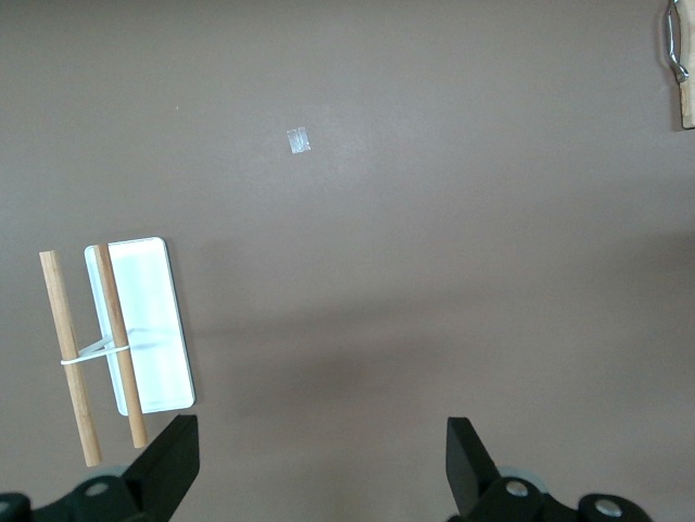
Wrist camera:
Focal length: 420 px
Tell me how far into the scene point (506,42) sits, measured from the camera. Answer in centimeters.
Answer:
54.2
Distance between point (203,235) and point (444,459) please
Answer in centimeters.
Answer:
46.5
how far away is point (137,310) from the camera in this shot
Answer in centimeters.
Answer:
57.1
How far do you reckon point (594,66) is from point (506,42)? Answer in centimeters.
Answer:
12.1
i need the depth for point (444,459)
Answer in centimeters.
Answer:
60.7
